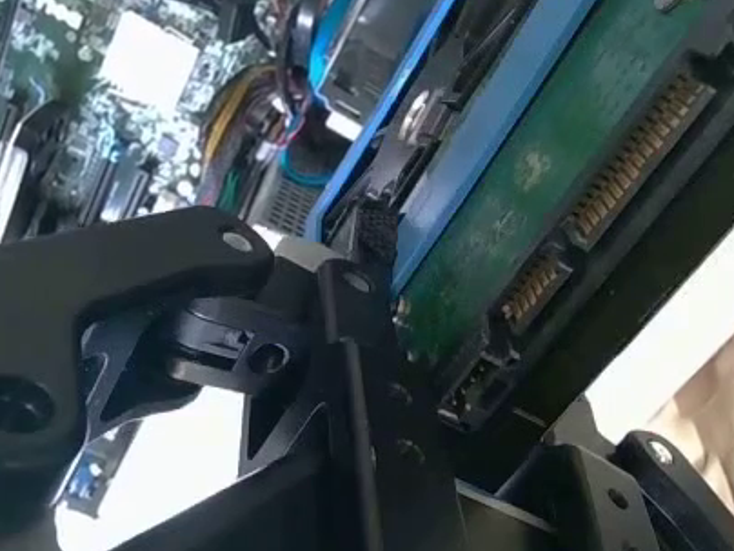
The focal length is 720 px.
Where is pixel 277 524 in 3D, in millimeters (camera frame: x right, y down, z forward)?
(-9, 25, 73)

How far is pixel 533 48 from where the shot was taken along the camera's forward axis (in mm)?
122

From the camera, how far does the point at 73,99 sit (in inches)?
17.00

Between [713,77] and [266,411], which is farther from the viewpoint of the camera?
[266,411]

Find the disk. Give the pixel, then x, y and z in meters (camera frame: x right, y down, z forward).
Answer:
(589, 164), at (0.031, -0.015, 0.098)

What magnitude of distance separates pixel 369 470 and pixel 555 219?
0.152 ft

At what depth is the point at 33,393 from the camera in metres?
0.07

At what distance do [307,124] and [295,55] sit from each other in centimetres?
3.4

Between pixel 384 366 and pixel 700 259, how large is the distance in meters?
0.04

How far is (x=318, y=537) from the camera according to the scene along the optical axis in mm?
74

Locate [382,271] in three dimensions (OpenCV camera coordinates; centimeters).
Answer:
(0.3, -0.1, 12.8)

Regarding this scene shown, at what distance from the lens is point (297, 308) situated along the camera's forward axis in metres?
0.11

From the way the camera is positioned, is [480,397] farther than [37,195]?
No

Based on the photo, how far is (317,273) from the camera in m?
0.12

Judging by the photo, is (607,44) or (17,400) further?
(607,44)

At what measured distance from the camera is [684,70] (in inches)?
3.49

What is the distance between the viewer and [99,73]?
1.387ft
